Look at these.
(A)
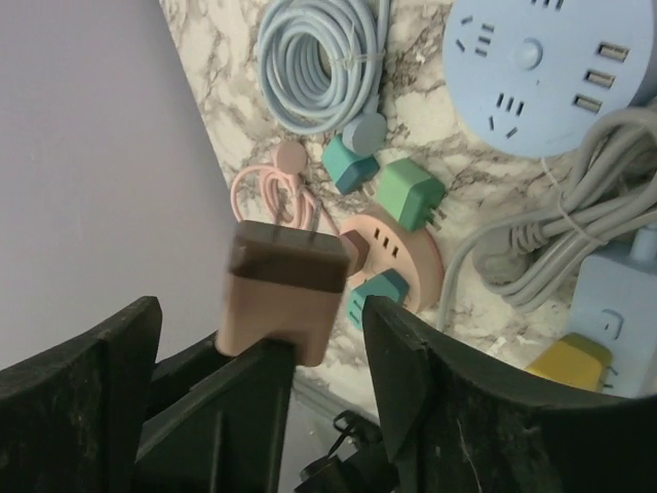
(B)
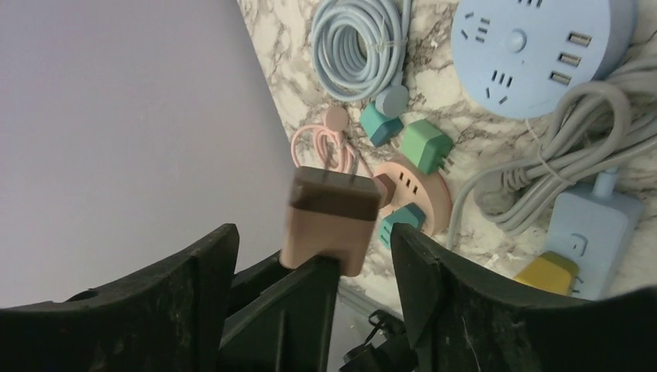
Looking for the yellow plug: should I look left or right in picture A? right
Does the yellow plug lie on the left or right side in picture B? right
